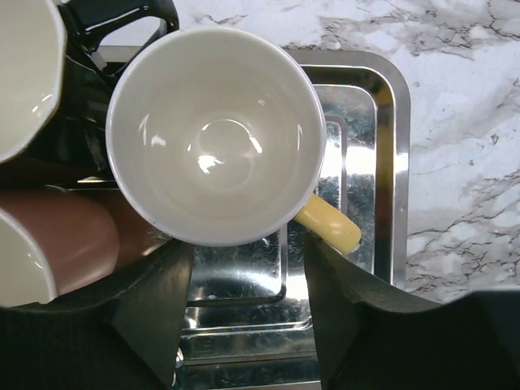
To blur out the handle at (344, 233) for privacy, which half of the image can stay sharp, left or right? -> left
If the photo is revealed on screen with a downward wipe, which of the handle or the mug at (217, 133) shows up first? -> the mug
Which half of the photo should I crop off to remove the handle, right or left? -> right
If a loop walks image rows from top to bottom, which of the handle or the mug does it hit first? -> the mug
